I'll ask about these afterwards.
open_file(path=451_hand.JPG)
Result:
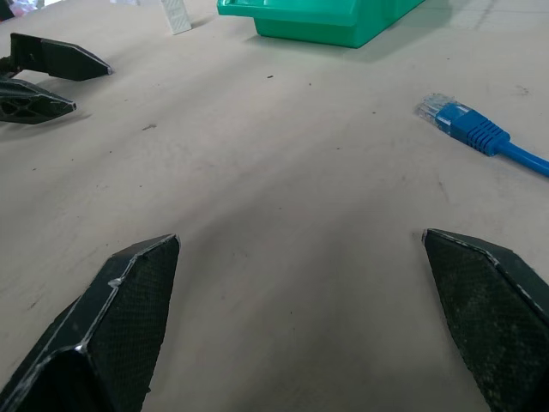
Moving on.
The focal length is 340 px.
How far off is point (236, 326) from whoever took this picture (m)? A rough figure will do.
Roughly 0.10 metres from the viewpoint.
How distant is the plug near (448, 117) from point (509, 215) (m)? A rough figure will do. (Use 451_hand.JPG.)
About 0.05 metres apart.
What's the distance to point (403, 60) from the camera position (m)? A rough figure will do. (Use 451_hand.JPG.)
The depth is 0.19 metres.
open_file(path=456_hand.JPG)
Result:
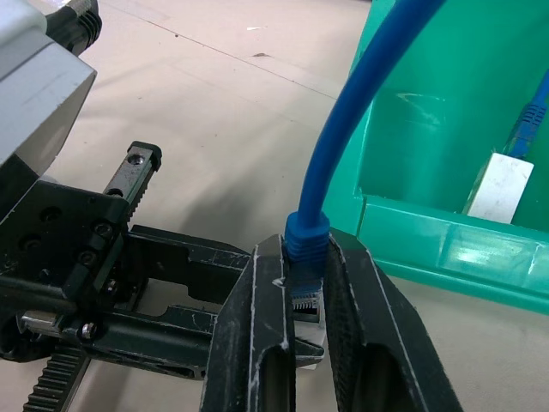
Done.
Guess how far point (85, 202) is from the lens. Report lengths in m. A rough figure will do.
Roughly 0.11 metres.
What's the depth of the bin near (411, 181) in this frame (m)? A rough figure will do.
0.18 metres or so.
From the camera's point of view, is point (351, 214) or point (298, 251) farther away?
The farther one is point (351, 214).
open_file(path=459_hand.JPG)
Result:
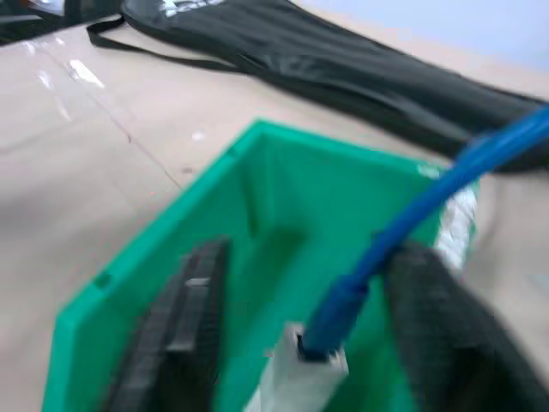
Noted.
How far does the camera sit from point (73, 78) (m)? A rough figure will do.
It's about 0.40 metres away.
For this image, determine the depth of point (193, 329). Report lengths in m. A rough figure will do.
That's 0.06 metres.
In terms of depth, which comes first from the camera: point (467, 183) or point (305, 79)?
Point (467, 183), by the look of it.
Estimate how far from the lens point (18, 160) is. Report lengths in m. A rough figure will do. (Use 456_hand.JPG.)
Roughly 0.07 metres from the viewpoint.
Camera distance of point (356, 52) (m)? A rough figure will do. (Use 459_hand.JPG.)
I'd estimate 0.39 metres.
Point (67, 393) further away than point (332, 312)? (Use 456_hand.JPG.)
Yes
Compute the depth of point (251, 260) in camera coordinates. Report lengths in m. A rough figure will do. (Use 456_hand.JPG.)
Point (251, 260) sits about 0.08 metres away.
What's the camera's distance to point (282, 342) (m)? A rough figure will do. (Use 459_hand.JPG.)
Looks like 0.11 metres.
